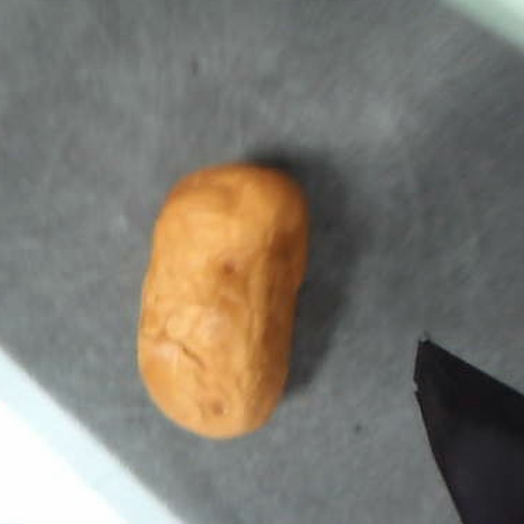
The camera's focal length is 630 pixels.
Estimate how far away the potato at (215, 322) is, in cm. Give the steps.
Real size ≈ 8.7 cm
Endpoints: (197, 433), (243, 165)
Size in the image = √((243 − 197)² + (433 − 165)²) = 272 px
Distance = focal length × real size / size in the image = 630 × 8.7 / 272 = 20.2 cm
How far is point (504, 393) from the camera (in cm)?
9.9
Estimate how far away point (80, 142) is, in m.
0.263
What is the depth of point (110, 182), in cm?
25.9
